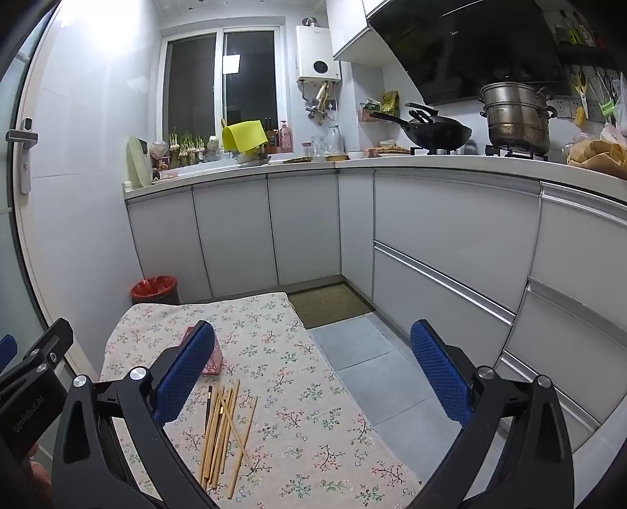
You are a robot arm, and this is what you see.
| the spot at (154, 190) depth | 100.2 centimetres |
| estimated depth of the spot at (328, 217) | 136.7 centimetres |
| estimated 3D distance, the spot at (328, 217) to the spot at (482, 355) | 105.8 centimetres |
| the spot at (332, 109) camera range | 165.6 centimetres |
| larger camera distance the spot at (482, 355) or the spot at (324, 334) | the spot at (324, 334) |
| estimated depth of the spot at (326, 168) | 126.5 centimetres |
